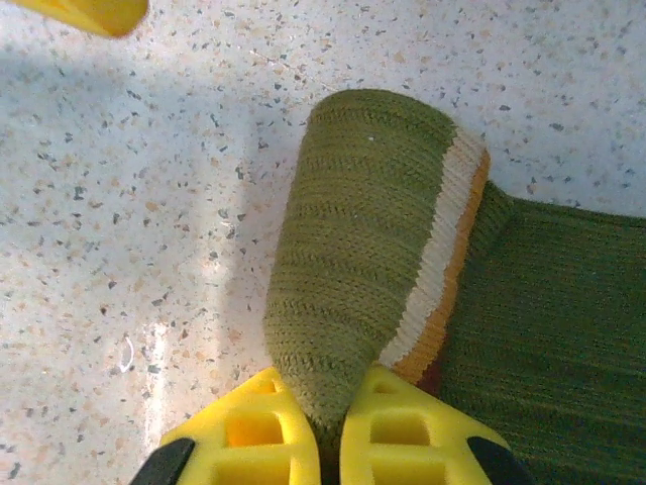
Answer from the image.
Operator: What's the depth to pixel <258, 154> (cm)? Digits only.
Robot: 13.9
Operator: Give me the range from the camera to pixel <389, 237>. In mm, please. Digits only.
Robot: 88
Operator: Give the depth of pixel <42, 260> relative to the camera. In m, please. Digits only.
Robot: 0.129
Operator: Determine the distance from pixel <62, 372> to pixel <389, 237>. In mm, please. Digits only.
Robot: 106
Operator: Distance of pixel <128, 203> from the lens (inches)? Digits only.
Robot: 5.3
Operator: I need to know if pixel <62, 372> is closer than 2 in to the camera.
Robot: Nope
